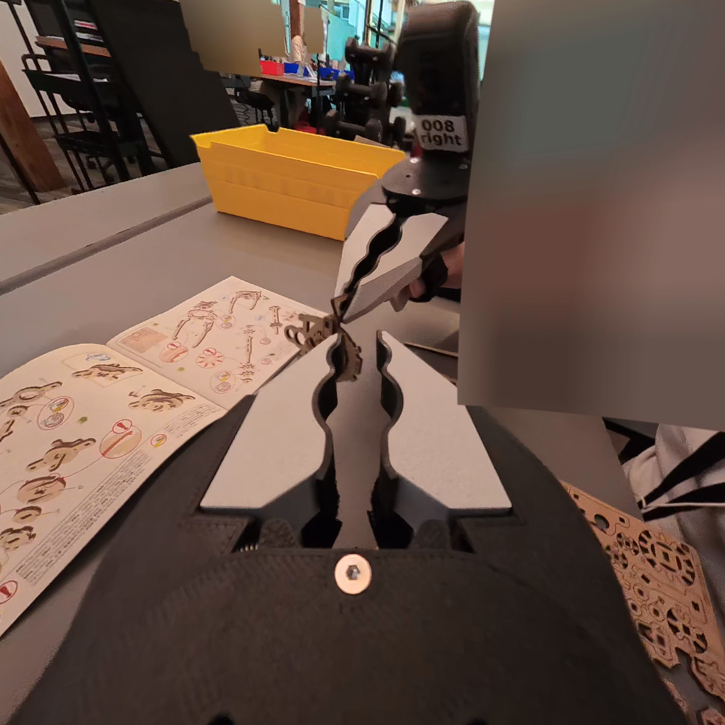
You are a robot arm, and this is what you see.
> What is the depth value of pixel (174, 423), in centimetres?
20.0 centimetres
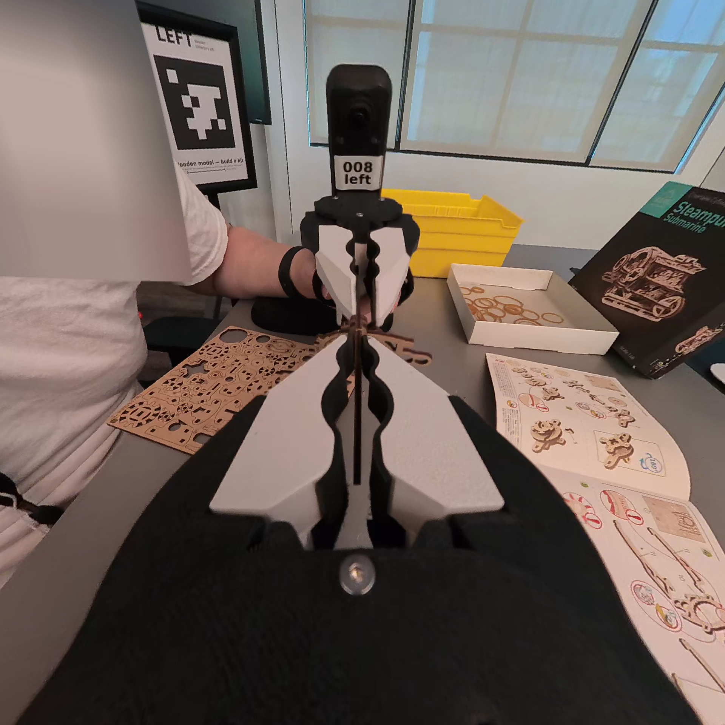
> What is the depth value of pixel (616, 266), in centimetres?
39.8 centimetres
